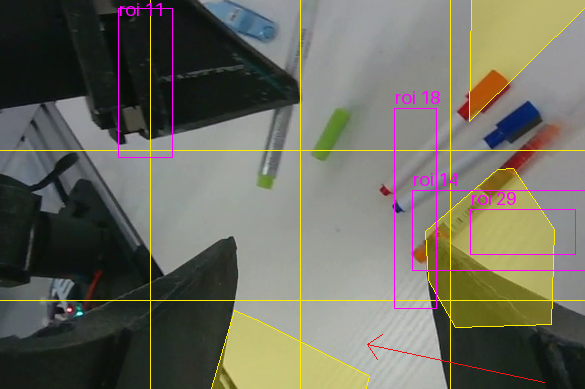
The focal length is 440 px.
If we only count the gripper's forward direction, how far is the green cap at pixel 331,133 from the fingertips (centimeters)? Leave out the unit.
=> 16.4
